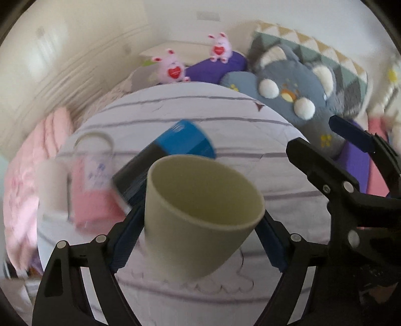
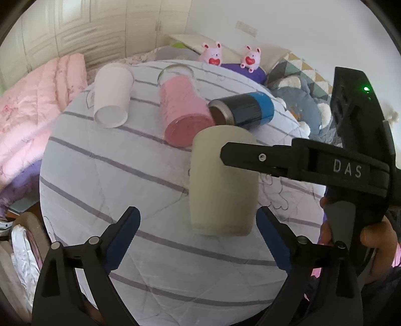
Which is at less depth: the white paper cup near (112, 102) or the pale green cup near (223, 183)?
The pale green cup
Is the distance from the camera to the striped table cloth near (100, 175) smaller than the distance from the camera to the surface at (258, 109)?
Yes
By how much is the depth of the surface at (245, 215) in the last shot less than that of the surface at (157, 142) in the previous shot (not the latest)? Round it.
3 cm
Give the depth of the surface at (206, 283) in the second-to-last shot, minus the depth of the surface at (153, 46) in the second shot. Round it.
-133 cm
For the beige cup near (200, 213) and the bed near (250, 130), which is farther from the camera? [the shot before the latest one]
The bed
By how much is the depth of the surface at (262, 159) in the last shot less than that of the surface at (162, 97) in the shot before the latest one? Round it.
19 cm
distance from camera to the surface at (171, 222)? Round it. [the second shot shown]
About 16 cm
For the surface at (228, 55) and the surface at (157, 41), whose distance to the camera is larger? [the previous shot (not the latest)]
The surface at (157, 41)
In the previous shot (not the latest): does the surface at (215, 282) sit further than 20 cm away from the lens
No
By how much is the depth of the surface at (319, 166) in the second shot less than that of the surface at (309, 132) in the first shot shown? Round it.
44 cm
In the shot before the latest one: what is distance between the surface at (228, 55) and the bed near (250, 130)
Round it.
About 64 cm
